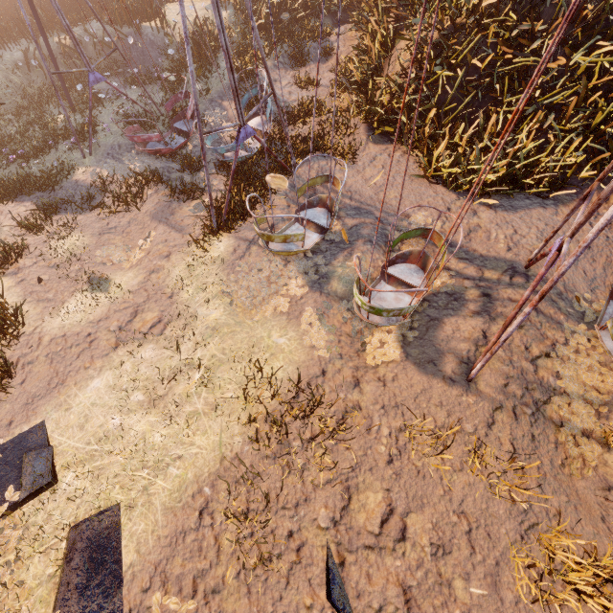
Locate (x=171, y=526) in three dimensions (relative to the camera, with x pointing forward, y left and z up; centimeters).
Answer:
(408, 179, -293)

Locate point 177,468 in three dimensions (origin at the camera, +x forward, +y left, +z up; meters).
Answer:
(4.46, 1.88, -2.36)

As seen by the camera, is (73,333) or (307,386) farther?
(73,333)

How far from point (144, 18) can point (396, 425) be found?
1955 cm

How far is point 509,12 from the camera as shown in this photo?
24.9ft

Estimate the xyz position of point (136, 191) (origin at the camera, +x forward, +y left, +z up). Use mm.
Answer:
(8312, 4611, 3130)

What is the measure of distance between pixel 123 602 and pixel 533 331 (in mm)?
7160

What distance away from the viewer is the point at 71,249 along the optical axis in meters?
7.26

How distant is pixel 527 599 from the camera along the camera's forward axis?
347 cm

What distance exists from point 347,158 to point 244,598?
30.3 ft

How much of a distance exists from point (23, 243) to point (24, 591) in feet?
22.1

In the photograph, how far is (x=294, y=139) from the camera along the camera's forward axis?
9.62 meters

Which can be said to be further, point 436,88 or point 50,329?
point 436,88

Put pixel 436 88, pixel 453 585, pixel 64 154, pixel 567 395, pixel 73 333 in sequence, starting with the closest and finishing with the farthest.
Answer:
pixel 453 585 < pixel 567 395 < pixel 73 333 < pixel 436 88 < pixel 64 154

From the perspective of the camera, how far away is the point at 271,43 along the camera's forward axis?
12969mm

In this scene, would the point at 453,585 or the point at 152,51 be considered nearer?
the point at 453,585

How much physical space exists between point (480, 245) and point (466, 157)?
7.28 ft

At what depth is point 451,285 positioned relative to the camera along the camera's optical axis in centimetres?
629

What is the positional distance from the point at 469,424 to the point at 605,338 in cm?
276

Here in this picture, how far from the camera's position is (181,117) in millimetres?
9094

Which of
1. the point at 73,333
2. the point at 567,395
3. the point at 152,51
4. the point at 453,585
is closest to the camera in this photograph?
the point at 453,585

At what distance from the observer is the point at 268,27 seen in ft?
44.7

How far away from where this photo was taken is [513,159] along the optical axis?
25.5ft
